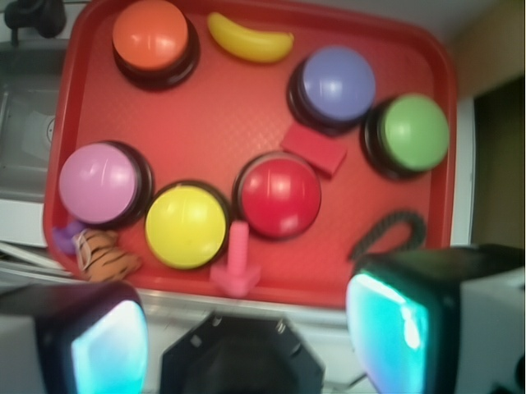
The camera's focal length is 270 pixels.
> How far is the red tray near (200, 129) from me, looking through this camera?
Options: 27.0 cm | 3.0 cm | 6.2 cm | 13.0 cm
27.0 cm
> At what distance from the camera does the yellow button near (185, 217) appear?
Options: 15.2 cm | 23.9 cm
23.9 cm
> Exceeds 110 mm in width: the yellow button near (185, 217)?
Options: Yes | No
No
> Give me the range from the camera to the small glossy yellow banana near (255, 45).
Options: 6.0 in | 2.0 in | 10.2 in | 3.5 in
10.2 in
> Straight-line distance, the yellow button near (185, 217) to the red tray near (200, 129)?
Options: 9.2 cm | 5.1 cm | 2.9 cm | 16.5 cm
9.2 cm
